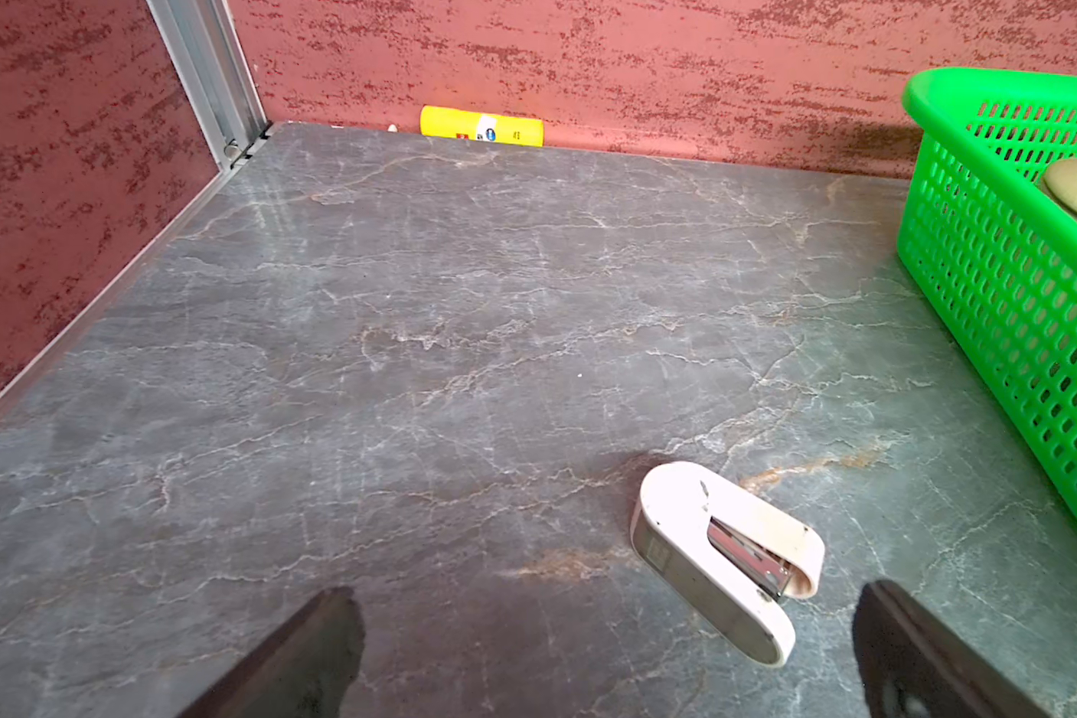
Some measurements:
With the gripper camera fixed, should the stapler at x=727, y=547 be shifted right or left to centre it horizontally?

left

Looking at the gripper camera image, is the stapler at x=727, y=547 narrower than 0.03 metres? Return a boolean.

false

